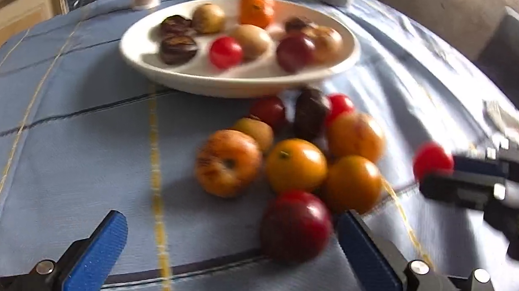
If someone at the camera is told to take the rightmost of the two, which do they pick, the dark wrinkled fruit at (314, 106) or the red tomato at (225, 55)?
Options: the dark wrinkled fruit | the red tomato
the dark wrinkled fruit
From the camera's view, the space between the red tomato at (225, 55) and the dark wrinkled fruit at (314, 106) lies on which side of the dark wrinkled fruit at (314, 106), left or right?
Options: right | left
left
